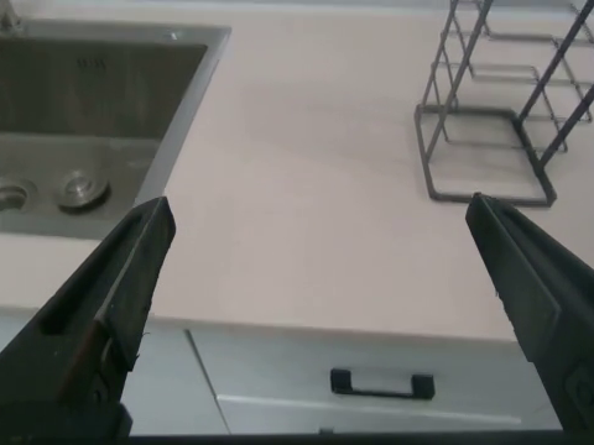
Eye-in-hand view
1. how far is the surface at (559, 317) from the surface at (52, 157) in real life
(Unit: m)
0.73 metres
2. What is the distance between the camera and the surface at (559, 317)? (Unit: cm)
9 centimetres
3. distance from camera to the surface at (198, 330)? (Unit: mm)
324 millimetres
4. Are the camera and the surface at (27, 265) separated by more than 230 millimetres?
yes
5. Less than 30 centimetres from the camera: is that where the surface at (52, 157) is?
no
